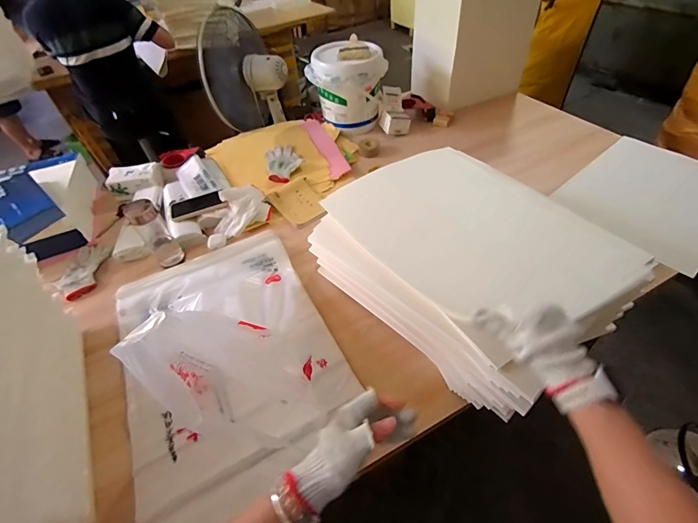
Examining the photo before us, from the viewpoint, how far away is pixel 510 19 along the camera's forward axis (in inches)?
51.36

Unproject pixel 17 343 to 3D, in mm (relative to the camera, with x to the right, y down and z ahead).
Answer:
(-496, 123, 539)

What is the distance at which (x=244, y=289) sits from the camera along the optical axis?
83.2 centimetres

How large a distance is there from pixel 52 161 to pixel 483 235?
1.264 metres

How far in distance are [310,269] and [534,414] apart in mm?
937

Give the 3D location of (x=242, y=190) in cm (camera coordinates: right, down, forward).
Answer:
(-31.0, -20.6, 103.0)

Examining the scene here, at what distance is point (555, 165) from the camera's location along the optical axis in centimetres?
110.7

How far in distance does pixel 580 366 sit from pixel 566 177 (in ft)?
2.868

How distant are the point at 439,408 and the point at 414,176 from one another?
19.49 inches

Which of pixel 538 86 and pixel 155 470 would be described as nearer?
pixel 155 470

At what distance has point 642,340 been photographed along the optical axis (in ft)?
4.622

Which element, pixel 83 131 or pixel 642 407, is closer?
pixel 642 407

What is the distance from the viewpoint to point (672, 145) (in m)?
1.627

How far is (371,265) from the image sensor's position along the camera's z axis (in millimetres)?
761

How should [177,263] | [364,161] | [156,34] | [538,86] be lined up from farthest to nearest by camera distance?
[538,86] → [156,34] → [364,161] → [177,263]

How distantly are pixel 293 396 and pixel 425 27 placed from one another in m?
1.319

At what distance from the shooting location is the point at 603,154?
1.127 metres

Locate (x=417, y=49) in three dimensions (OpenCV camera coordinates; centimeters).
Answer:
(26.4, -82.2, 135.8)

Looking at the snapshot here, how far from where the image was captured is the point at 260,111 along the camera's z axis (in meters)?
1.474

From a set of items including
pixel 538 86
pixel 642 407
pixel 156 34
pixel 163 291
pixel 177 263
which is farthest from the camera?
pixel 538 86

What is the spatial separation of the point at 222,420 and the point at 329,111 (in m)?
1.060

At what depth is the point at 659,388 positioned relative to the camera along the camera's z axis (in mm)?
1327

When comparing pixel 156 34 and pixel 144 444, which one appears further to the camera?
pixel 156 34
